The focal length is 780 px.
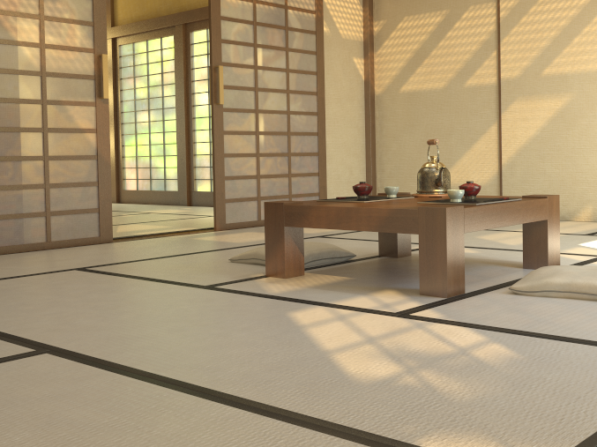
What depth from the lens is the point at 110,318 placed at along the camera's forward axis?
9.18 feet

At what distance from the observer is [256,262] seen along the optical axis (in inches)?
162

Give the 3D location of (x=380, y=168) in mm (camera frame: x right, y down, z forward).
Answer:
(809, -540, 7673)

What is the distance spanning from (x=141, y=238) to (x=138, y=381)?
3.77 metres

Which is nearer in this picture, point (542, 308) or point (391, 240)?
point (542, 308)

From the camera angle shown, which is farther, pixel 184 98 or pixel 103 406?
pixel 184 98

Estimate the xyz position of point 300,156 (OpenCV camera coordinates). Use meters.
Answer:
(0.02, -0.59, 6.83)

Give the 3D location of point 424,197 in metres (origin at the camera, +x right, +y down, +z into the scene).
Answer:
(0.63, -0.13, 3.89)

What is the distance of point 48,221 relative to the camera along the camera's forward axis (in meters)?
5.13

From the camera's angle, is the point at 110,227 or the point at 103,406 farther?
the point at 110,227

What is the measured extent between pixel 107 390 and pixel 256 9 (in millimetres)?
4936

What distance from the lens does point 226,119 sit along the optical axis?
6.19m

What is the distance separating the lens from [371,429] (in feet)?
5.23

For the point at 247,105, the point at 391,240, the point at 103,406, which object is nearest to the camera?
the point at 103,406

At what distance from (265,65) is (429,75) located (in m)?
1.66

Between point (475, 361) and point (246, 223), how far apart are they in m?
4.41

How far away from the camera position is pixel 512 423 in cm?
160

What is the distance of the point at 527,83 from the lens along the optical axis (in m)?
6.50

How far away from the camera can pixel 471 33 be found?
270 inches

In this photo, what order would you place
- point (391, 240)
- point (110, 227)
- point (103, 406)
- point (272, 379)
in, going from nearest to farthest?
point (103, 406), point (272, 379), point (391, 240), point (110, 227)

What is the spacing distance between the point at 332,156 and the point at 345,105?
52cm

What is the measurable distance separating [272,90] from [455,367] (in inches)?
189

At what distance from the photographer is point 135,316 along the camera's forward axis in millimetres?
2833
